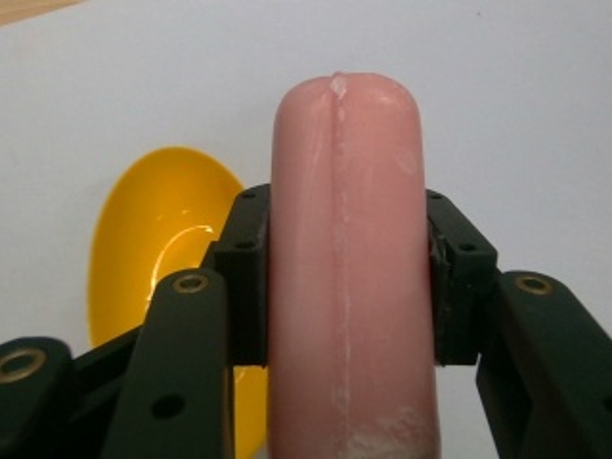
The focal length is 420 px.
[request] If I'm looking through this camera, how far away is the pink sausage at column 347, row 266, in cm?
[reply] 7.8 centimetres
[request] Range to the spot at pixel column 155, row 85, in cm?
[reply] 26.0 centimetres
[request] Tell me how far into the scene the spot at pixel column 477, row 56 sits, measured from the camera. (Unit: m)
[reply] 0.280 metres
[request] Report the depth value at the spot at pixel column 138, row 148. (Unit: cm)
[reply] 24.2 centimetres
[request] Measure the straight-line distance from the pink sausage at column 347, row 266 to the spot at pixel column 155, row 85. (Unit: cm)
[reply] 23.0 centimetres
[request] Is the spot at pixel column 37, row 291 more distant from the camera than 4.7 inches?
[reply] yep
